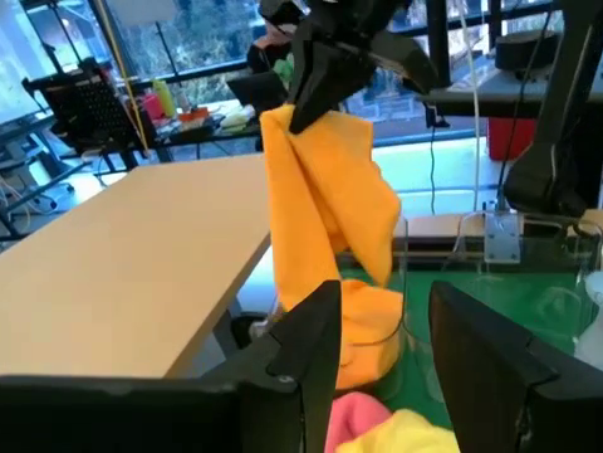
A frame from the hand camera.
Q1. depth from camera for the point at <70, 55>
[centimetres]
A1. 378.1 centimetres

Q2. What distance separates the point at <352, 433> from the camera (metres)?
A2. 0.398 metres

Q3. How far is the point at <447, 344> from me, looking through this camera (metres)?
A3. 0.084 metres

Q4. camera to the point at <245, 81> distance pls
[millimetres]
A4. 2180 millimetres

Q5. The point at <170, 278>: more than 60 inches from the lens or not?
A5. no

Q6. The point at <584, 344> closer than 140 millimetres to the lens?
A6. no

